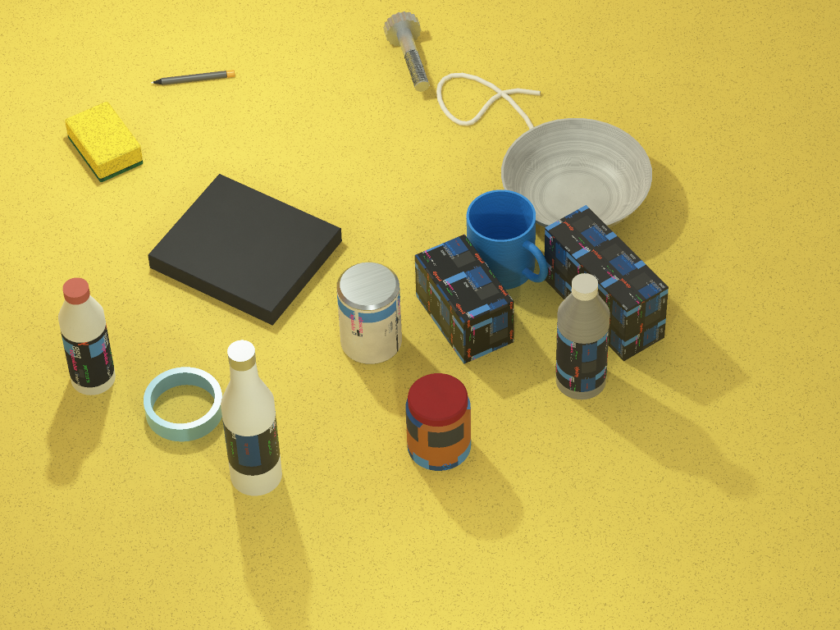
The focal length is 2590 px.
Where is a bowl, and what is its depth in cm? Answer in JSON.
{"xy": [578, 170], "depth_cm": 329.0}
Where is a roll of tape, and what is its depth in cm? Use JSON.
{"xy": [177, 380], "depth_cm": 308.3}
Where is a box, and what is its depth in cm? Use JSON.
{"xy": [245, 248], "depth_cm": 319.1}
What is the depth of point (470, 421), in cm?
297.4
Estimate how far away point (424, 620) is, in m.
2.874
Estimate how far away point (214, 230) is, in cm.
321.1
